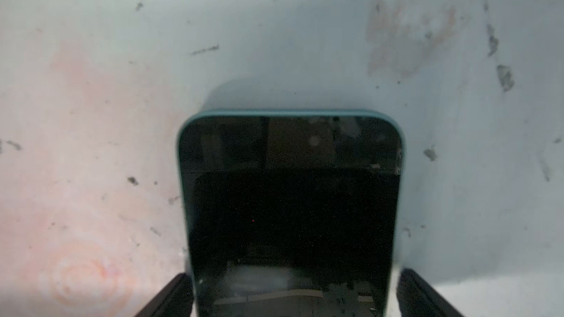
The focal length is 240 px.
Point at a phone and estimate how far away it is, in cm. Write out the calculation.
Location: (291, 179)
Edges: (187, 230), (394, 230)
Size in pixels = 394 - 187 = 207 px
Actual size ≈ 7.0 cm
Distance from the camera = focal length × actual size / size in pixels = 240 × 7.0 / 207 = 8.1 cm
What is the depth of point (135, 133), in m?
0.083
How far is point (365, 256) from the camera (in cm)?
8.3
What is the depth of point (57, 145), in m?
0.084
